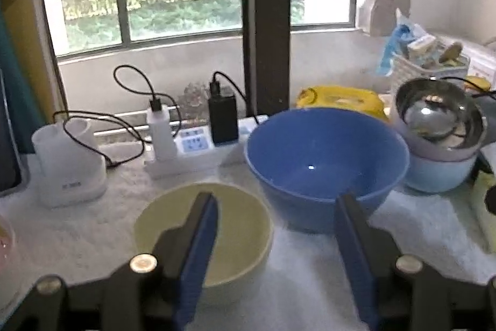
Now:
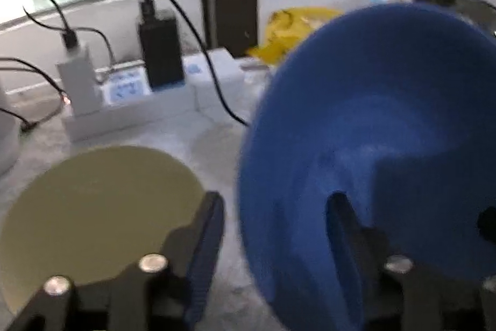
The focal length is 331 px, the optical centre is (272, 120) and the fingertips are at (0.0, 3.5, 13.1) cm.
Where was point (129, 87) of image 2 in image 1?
[197, 142]
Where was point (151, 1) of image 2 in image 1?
[218, 83]
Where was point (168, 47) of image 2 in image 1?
[228, 115]
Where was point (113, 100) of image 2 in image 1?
[186, 151]
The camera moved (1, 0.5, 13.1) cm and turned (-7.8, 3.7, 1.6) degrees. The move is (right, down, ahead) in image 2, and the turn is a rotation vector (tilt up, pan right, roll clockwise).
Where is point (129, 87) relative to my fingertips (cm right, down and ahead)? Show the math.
In image 1: (197, 142)
Lens distortion: too large to triangulate
Depth by eye ~ 30.0 cm
Right of the camera ~ -13.9 cm
Down from the camera ~ -3.1 cm
From the fingertips = (right, down, depth) - fingertips = (-13.9, -3.1, 30.0) - (0.0, 3.5, 13.1) = (-13.9, -6.6, 16.9) cm
Between the fingers? no
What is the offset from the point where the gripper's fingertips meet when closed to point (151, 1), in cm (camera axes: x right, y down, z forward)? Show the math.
In image 1: (218, 83)
Lens distortion: too large to triangulate
Depth by eye ~ 26.6 cm
Right of the camera ~ -10.7 cm
Down from the camera ~ -10.5 cm
From the fingertips = (right, down, depth) - fingertips = (-10.7, -10.5, 26.6) - (0.0, 3.5, 13.1) = (-10.7, -14.0, 13.5) cm
Between the fingers? no
